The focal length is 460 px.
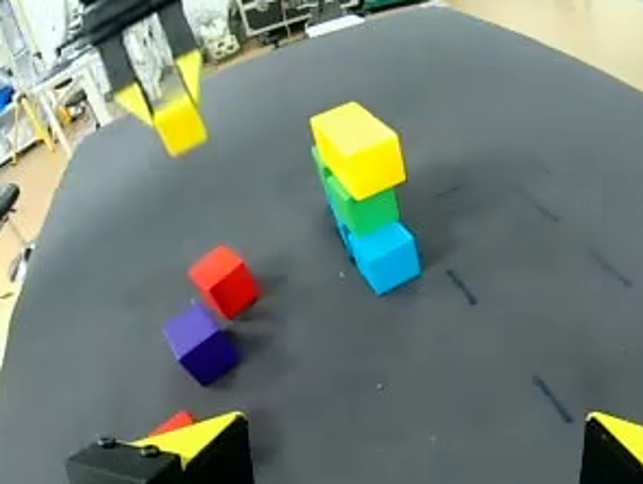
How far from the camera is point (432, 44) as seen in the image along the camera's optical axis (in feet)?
1.881

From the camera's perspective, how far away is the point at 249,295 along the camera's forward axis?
0.980 ft

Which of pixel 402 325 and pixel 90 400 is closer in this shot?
pixel 402 325

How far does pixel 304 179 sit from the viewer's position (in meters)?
0.396

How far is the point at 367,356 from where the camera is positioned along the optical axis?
0.243 meters

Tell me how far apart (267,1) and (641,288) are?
11.907ft

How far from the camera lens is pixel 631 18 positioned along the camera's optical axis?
2.494 m

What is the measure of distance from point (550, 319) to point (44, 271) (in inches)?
18.38

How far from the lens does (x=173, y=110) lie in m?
0.307

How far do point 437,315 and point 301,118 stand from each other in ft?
1.019

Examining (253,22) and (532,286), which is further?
(253,22)

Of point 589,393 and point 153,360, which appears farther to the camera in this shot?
point 153,360

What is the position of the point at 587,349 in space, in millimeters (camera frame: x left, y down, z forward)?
(-133, 56, 202)

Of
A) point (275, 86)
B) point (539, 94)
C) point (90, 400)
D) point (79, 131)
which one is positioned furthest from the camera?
point (79, 131)

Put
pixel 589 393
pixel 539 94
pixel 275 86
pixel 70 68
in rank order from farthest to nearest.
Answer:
1. pixel 70 68
2. pixel 275 86
3. pixel 539 94
4. pixel 589 393

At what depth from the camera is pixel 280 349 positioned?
26.5cm

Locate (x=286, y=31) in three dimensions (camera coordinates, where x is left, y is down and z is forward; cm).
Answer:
(34.7, -165.8, 341.1)

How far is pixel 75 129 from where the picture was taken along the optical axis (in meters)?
3.434

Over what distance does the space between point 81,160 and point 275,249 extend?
0.466 m

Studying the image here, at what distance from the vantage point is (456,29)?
60.4cm

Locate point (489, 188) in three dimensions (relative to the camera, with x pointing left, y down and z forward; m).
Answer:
(-0.121, -0.040, 0.319)

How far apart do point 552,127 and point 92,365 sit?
0.420 metres

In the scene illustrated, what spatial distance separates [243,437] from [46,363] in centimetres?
30.7
